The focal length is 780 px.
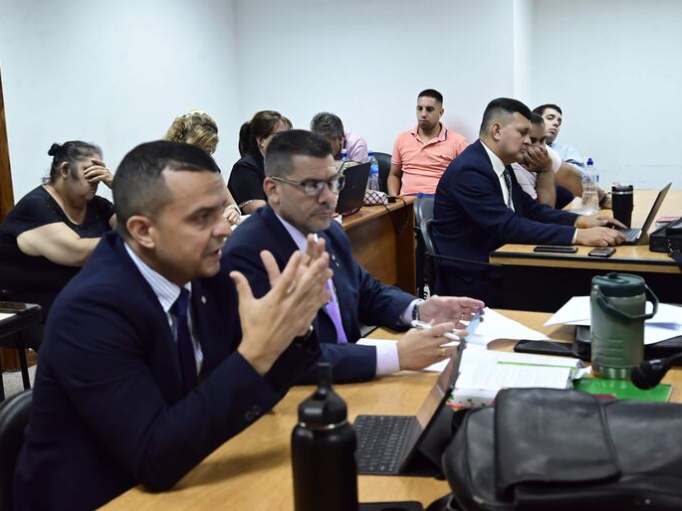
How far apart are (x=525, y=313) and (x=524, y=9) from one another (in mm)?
4748

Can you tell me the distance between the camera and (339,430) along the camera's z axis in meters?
1.01

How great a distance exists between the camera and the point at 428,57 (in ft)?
21.5

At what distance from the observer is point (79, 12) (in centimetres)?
495

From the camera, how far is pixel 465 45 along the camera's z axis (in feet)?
20.9

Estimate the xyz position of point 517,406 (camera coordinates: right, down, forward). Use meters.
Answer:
(0.25, 0.21, 1.09)

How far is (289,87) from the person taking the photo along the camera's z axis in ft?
23.1

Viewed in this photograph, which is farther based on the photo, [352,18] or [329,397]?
[352,18]

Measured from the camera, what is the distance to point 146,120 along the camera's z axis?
5.61 m

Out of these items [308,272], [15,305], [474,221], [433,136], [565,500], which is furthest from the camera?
[433,136]

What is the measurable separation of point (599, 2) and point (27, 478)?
6314 mm

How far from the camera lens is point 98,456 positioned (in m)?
1.35

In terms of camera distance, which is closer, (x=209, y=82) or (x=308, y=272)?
(x=308, y=272)

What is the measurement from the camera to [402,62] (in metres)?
6.65

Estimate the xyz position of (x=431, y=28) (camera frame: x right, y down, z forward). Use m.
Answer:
(0.75, -1.89, 6.49)

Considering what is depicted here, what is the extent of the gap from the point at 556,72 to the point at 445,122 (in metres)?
1.10

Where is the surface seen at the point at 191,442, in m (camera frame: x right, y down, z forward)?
(-0.25, 0.31, 1.28)

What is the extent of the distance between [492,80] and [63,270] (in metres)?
4.09

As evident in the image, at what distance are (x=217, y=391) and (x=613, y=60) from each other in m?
6.08

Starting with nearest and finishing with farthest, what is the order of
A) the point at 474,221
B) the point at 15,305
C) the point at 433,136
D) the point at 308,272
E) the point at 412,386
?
the point at 308,272 < the point at 412,386 < the point at 15,305 < the point at 474,221 < the point at 433,136

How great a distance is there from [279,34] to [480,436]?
634cm

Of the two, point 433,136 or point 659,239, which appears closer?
point 659,239

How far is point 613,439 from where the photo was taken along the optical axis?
3.30 feet
